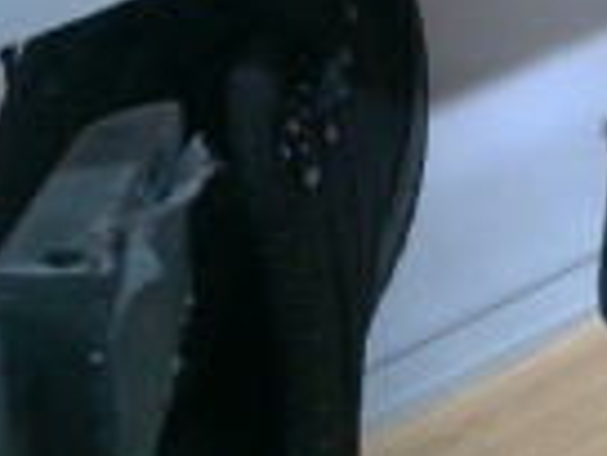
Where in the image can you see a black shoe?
[310, 261]

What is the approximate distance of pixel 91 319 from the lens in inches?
2.88

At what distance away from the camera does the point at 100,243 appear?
0.077 metres

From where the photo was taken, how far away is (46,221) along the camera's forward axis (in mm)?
80

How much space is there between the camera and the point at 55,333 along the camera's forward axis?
0.074 m

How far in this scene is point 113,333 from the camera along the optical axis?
7.4 cm
